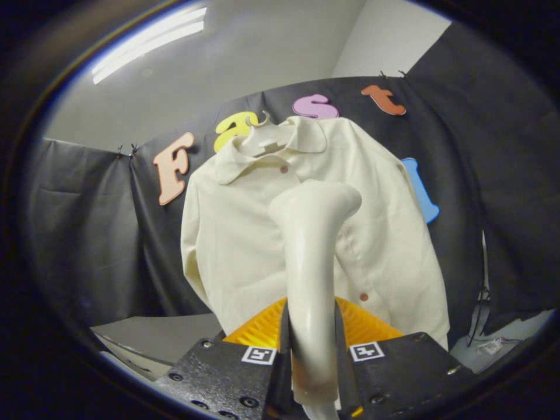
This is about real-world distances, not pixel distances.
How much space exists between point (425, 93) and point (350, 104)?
554mm

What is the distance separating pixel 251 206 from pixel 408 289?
307mm

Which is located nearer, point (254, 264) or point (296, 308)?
point (296, 308)

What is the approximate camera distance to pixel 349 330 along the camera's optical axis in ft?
0.265

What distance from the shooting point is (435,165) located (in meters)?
0.587

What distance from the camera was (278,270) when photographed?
0.921 feet

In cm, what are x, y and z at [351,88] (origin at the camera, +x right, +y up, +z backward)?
(34.2, 75.8, -77.7)

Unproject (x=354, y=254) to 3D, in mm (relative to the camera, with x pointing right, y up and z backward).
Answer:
(114, -79, -270)

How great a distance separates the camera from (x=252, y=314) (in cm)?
26.1

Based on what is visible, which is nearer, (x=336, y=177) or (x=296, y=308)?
(x=296, y=308)

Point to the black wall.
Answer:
[93, 233]

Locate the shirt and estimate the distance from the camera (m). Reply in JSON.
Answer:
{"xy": [238, 245], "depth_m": 0.303}

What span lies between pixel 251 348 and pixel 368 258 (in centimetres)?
25.2

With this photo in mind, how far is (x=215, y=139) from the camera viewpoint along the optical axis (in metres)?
0.786

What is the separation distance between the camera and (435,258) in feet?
0.762

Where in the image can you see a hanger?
(262, 137)

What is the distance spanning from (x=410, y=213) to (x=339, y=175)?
149 mm

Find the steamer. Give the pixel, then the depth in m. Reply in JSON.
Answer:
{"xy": [311, 262], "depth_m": 0.123}

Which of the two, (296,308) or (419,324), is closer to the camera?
(296,308)

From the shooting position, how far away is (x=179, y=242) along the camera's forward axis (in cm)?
72.4

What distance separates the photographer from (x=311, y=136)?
352 millimetres
